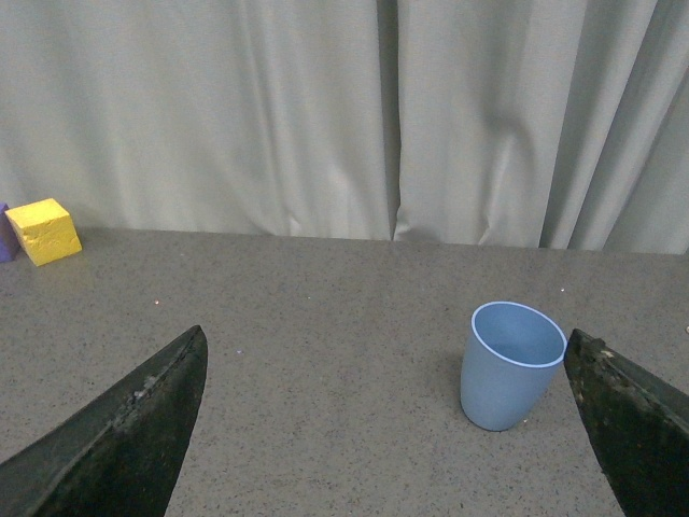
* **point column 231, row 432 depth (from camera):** 384 mm
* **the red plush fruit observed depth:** Not in view
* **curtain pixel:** column 269, row 119
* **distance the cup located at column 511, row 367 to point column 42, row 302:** 525 mm
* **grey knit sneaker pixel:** Not in frame
